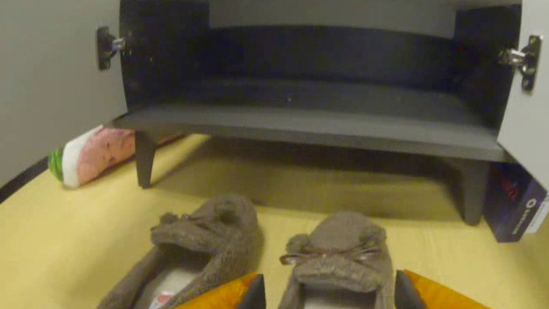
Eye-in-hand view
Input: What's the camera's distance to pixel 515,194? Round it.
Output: 22 centimetres, roughly.
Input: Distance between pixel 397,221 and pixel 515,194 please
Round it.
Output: Close to 15 centimetres.
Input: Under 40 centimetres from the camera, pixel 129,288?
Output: yes
